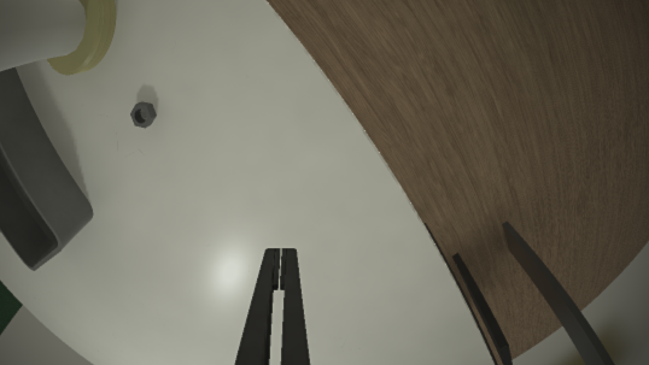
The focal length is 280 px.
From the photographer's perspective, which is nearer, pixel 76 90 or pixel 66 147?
pixel 76 90

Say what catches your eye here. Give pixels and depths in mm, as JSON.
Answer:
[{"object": "nut", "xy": [140, 118], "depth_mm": 194}, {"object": "bin", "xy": [25, 163], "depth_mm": 159}]

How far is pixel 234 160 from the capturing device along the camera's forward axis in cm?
22.1

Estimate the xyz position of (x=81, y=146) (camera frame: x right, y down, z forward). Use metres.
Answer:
(-0.245, -0.034, 0.203)

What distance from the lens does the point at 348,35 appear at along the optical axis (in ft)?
3.278

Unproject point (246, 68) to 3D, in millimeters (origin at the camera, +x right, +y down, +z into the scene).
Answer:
(-57, -85, 187)

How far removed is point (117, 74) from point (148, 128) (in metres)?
0.058

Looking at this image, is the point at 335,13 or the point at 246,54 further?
the point at 335,13

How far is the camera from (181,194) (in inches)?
9.16

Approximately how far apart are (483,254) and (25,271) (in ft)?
6.909

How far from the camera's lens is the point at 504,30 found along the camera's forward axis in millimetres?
984

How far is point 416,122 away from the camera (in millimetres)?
1179

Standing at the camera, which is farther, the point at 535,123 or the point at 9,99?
the point at 535,123

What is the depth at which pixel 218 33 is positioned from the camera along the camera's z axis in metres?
0.173

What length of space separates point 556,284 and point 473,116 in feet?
3.119

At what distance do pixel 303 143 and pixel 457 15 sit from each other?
1180 millimetres

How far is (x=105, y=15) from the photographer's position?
140 mm

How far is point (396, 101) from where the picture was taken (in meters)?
1.133
